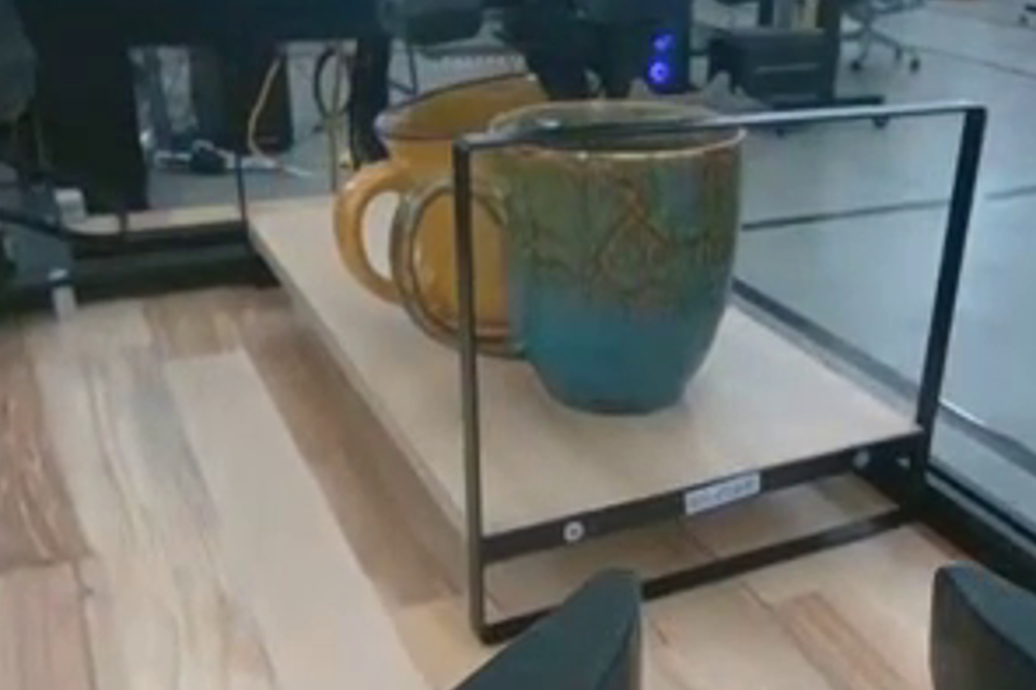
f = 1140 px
**Question:** What would you say the width of the speckled olive-and-teal glazed mug is in millimeters? A rough figure will do. Answer in JSON.
**Answer:** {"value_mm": 89}

**Question:** Compare the depth of the speckled olive-and-teal glazed mug and the shelf board at pixel (771, 408); which is closer to the camera? Answer in JSON.
**Answer:** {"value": "speckled olive-and-teal glazed mug"}

**Question:** What distance is the black frame bar at pixel (890, 460) from the camera at in millimeters? A rough figure will do. Answer in JSON.
**Answer:** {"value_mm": 487}

